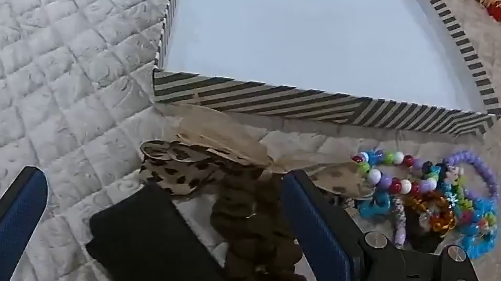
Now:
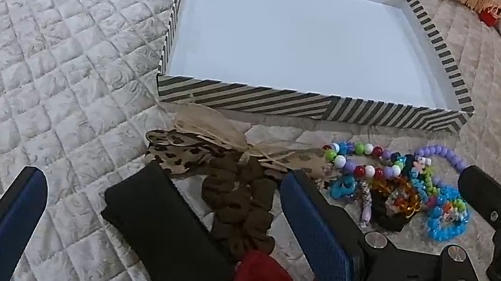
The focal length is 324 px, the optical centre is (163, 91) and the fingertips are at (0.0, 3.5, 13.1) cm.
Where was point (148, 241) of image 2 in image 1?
[146, 279]
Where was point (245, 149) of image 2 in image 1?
[266, 165]
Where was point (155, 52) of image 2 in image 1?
[148, 42]
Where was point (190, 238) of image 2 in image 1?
[199, 277]
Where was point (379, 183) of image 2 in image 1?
[414, 199]
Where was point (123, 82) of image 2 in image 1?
[111, 79]
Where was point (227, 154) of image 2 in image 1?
[244, 171]
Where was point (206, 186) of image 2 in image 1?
[218, 211]
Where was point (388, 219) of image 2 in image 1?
[422, 239]
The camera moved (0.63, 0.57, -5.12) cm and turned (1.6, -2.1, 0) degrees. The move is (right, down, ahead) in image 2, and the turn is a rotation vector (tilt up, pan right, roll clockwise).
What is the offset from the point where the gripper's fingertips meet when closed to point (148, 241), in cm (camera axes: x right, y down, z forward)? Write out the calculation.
In image 1: (146, 279)
Lens distortion: too large to triangulate
Depth by eye ≈ 17.7 cm
Right of the camera ≈ -0.9 cm
Down from the camera ≈ 8.9 cm
Offset = (right, down, depth) − fingertips = (-0.9, 8.9, 17.7) − (0.0, 3.5, 13.1) = (-0.9, 5.4, 4.6) cm
Between the fingers? no
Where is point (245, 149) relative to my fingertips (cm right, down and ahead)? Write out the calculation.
In image 1: (266, 165)
Lens distortion: small
With the camera's turn undone = (266, 165) rotated by (-1.6, 2.1, 0) degrees = (280, 176)
Disparity in x = 280 − 245 = 35 px
Pixels from centre = 280 − 163 = 117 px
Depth = (focal length × move right − pixels from centre × move ahead) / disparity = (324 × 0.63 − 117 × (-5.12)) / 35 = (204.12 − (-599.04)) / 35 = 803.16 / 35 = 22.9 cm
Right of the camera ≈ 6.0 cm
Down from the camera ≈ 4.2 cm
Offset = (right, down, depth) − fingertips = (6.0, 4.2, 22.9) − (0.0, 3.5, 13.1) = (6.0, 0.7, 9.8) cm
Between the fingers? no
